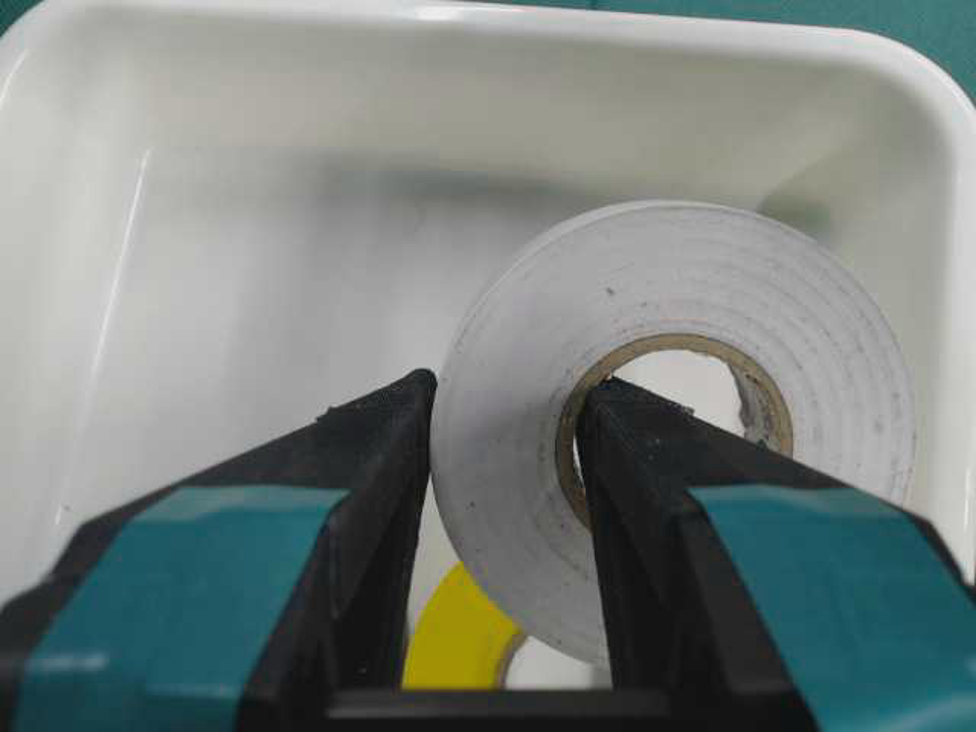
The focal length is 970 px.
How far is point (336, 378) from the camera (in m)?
0.230
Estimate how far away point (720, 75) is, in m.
0.202
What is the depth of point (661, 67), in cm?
20.3
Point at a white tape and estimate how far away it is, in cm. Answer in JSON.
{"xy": [629, 273], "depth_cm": 12.8}
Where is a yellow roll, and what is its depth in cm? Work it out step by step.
Location: (465, 641)
Opposite edges: (419, 620), (508, 660)
Size in pixels = √((508 - 419)² + (660 - 620)²) = 98 px
Real size ≈ 2.0 cm
Distance from the camera = focal length · real size / size in pixels = 970 · 2.0 / 98 = 19.8 cm
